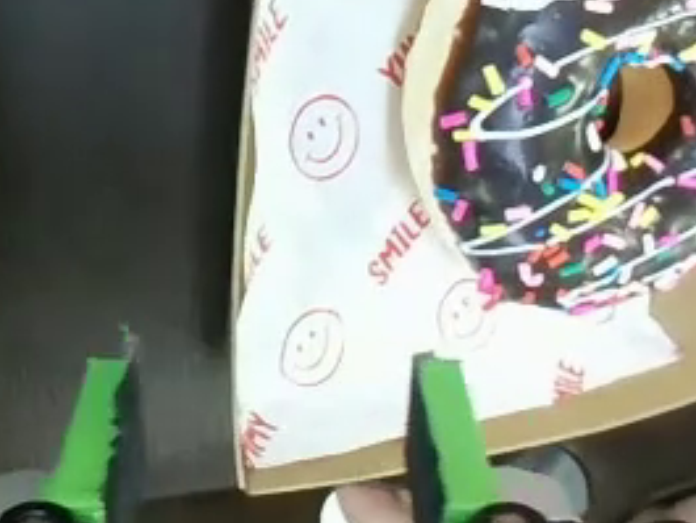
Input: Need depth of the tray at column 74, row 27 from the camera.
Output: 168 millimetres.
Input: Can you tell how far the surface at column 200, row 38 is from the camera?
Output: 178 millimetres.
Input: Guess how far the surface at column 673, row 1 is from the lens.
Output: 183 millimetres.
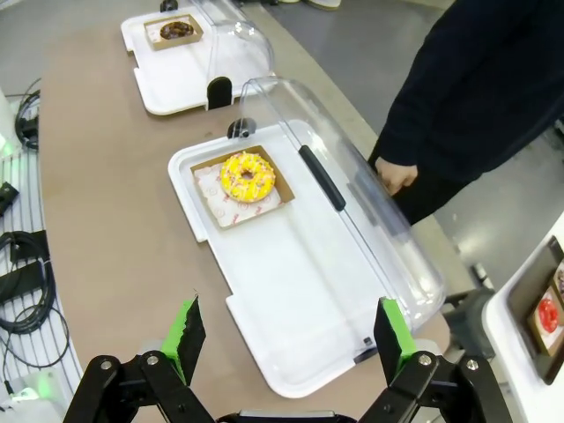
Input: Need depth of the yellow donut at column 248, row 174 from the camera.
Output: 561 millimetres.
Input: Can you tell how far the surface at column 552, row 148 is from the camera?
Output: 2786 millimetres.
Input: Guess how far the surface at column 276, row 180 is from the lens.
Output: 563 millimetres.
